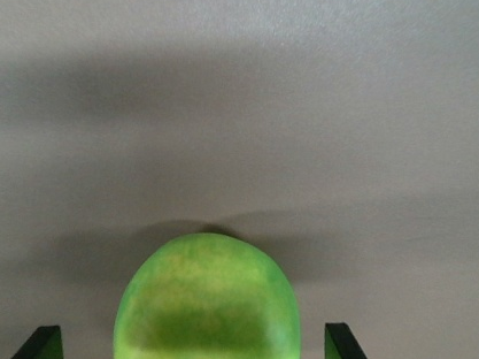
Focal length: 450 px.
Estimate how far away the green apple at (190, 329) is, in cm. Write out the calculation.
Physical size ~ 7.6 cm
Endpoints: (116, 319), (300, 345)
Apparent size = sqrt((300 - 116)**2 + (345 - 319)**2) = 186 px
Distance from the camera = focal length * physical size / apparent size = 450 * 7.6 / 186 = 18.4 cm
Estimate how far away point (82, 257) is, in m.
0.225
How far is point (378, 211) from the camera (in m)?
0.216
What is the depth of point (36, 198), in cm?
21.6
